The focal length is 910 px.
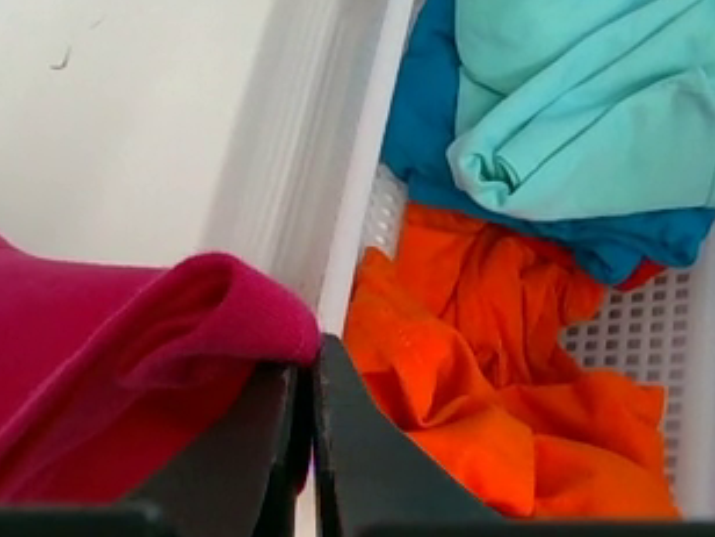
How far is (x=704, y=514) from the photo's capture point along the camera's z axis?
1.659 ft

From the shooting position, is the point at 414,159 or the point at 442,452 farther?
the point at 414,159

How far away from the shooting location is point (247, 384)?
0.398 ft

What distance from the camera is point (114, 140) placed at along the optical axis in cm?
46.2

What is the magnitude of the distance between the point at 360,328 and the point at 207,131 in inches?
6.58

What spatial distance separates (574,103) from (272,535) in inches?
18.28

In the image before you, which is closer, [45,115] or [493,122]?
[45,115]

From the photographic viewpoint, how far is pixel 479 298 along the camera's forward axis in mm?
544

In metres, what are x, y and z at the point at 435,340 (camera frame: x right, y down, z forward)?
(0.033, 0.031, 0.392)

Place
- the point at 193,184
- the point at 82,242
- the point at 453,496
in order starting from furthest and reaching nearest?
the point at 193,184 > the point at 82,242 > the point at 453,496

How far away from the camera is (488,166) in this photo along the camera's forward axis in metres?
0.492

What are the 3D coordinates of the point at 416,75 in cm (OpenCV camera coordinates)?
(3.4, -11.2, 52.9)

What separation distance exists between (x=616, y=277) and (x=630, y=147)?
0.250 feet

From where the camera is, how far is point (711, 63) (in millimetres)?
507

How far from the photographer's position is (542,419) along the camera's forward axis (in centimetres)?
50.1

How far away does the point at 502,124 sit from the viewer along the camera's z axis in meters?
0.493

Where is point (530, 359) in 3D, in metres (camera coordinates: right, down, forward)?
(0.104, 0.055, 0.558)

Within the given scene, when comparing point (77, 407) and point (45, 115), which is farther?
point (45, 115)

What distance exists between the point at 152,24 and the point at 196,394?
390 millimetres

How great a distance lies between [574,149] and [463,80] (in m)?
0.081

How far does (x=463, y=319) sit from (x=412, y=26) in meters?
0.173

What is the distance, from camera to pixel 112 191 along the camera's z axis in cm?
45.5

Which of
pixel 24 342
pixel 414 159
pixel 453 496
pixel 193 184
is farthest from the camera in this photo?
pixel 414 159
